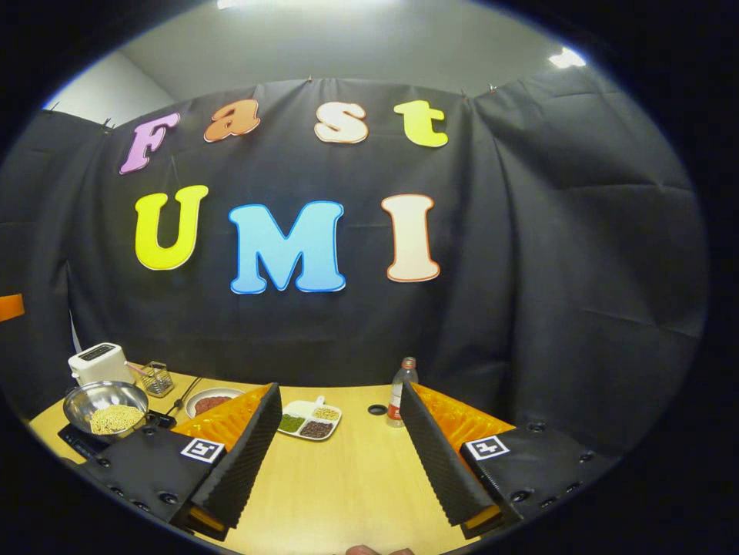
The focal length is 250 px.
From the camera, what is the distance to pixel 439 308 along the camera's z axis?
0.78 metres

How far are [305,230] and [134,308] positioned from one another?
730 millimetres

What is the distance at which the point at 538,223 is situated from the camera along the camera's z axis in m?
0.63

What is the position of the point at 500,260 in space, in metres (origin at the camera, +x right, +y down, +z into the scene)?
(0.439, -0.064, 0.742)

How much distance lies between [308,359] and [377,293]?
324 millimetres

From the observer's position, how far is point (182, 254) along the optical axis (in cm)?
62.1

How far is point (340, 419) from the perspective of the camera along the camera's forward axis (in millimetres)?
547

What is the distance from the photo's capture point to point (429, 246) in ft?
2.48

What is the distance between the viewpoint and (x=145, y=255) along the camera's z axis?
58.7 cm

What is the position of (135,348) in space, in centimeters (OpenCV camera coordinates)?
(-88.8, 31.0, 58.8)

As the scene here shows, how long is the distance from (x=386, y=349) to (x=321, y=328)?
22.1cm

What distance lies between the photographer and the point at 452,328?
764 millimetres

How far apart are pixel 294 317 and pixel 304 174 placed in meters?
0.50

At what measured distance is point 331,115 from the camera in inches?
26.48

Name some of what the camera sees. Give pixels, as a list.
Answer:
- wire basket [155,378]
- white toaster [98,361]
- cooktop [77,441]
- bare wooden table [346,478]
- bottle [406,376]
